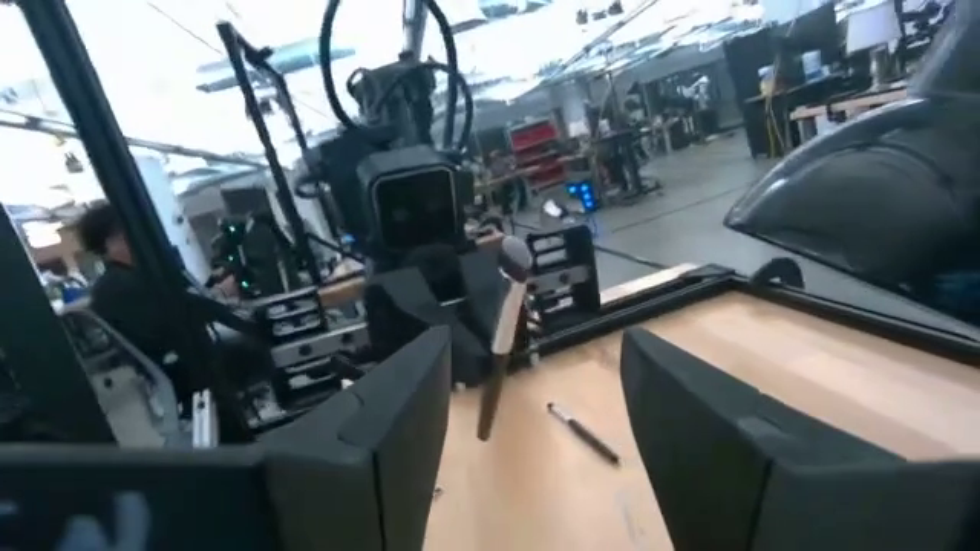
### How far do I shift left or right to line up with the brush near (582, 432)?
Right: 0.082 m

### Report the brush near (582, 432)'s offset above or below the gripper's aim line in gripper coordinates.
Down: 0.262 m

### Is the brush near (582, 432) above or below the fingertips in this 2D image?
Below

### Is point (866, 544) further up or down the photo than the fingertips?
Down

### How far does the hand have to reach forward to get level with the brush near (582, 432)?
0.306 m

